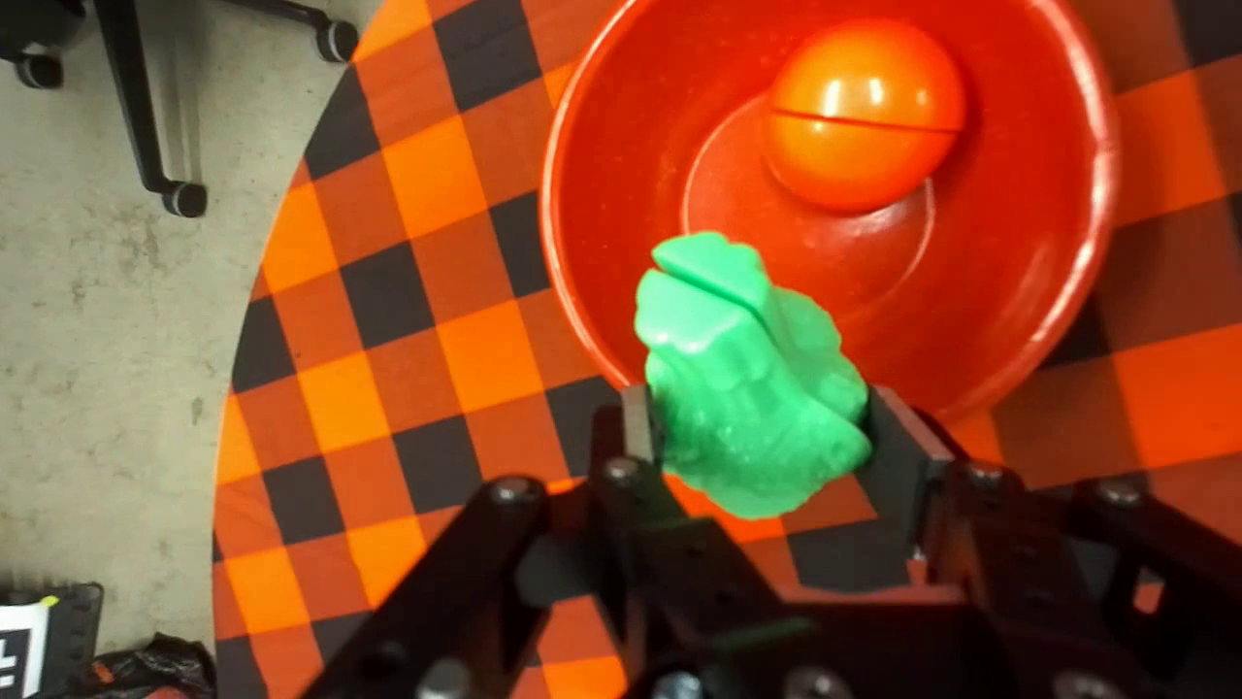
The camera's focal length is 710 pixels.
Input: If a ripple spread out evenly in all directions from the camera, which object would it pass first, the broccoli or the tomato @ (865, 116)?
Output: the broccoli
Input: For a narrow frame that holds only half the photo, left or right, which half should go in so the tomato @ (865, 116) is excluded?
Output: left
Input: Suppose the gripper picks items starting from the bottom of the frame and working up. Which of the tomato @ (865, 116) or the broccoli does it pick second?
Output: the tomato
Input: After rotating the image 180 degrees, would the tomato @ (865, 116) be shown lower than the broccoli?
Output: yes
